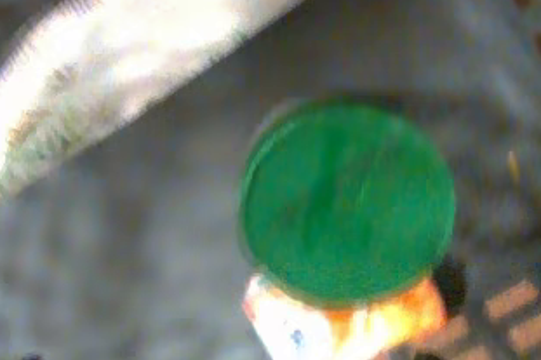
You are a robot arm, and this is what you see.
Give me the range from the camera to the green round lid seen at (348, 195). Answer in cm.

16.9 cm

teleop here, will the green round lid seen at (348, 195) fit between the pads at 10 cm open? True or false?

True

